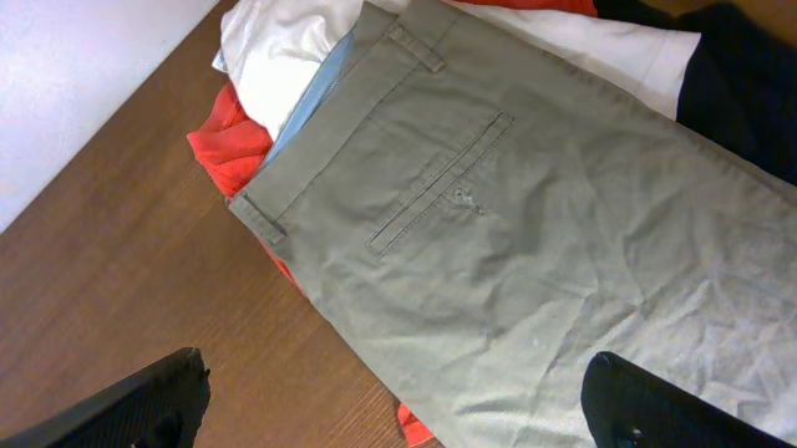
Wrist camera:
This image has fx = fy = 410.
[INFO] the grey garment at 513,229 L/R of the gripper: Right
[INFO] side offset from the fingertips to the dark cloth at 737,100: 23.0cm right
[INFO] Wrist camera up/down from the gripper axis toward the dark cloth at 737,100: Up
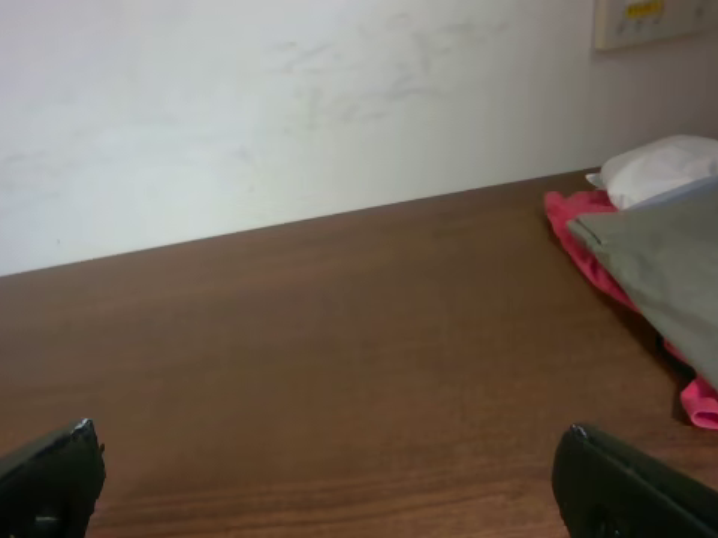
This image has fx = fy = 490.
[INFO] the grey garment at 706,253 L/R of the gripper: Right
